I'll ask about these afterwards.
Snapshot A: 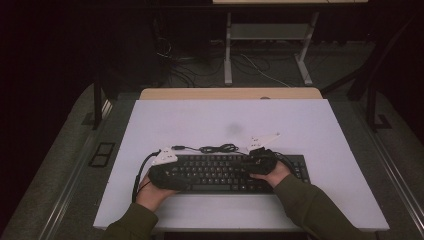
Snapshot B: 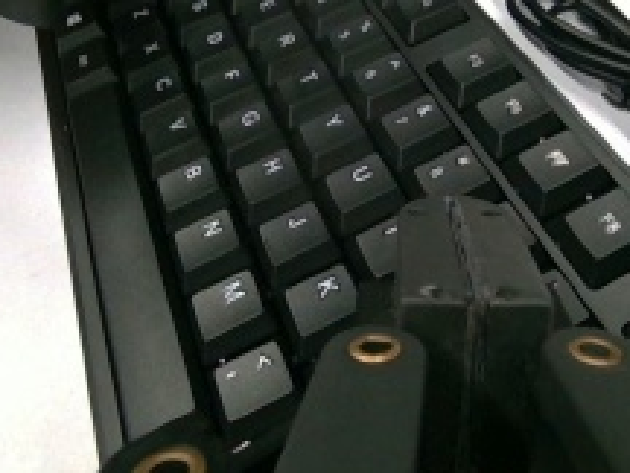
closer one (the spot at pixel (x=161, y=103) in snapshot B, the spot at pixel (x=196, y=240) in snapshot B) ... The spot at pixel (x=196, y=240) in snapshot B.
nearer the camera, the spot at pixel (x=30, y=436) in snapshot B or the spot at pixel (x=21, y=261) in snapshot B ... The spot at pixel (x=30, y=436) in snapshot B.
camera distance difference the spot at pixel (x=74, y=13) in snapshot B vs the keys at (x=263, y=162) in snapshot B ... 60 millimetres.
